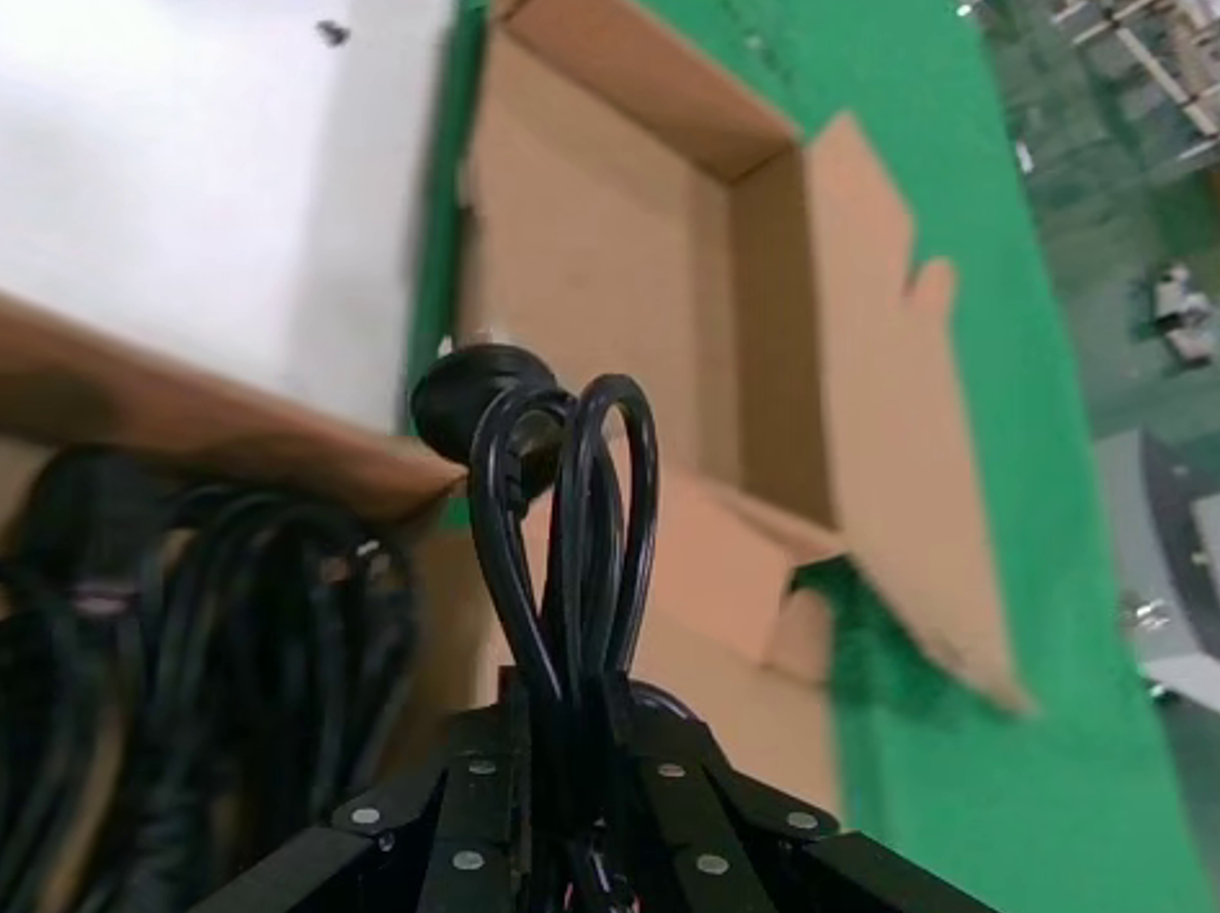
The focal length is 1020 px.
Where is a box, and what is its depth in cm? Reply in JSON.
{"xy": [659, 230], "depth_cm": 53.3}
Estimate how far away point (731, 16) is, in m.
0.683
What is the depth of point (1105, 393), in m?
2.979
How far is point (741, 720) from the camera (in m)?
0.419
